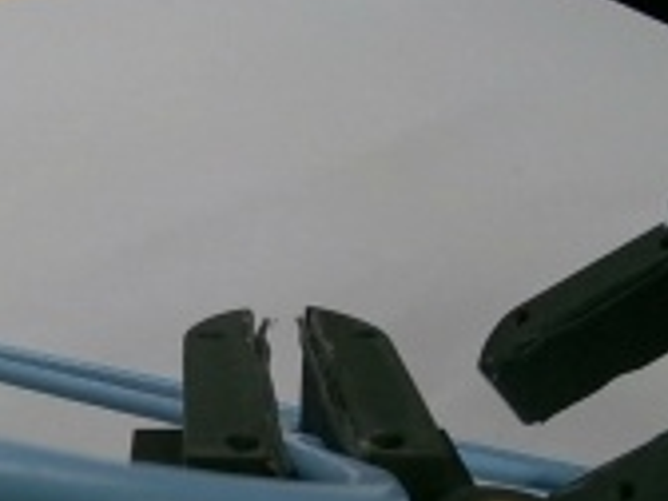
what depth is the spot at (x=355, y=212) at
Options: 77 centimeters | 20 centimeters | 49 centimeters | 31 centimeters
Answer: 31 centimeters
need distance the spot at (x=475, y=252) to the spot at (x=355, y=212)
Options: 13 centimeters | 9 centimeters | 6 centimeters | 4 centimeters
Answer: 4 centimeters
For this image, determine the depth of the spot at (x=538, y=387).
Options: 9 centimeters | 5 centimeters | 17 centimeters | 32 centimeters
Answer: 17 centimeters
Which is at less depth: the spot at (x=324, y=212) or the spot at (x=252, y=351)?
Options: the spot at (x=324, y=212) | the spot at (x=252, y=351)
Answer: the spot at (x=252, y=351)
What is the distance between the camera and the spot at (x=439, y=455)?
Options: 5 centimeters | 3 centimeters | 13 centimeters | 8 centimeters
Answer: 8 centimeters
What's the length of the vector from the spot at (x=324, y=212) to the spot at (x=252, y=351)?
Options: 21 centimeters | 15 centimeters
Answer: 21 centimeters
